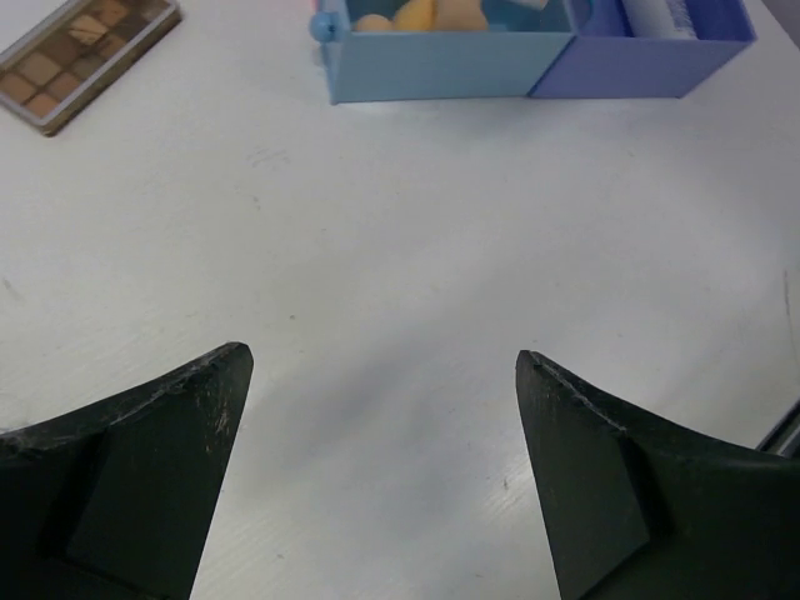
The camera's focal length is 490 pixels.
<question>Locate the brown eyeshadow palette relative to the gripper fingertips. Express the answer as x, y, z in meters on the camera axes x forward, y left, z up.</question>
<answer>(0.169, 0.204, 0.183)</answer>
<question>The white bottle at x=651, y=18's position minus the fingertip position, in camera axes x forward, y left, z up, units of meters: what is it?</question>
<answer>(0.269, -0.223, 0.264)</answer>
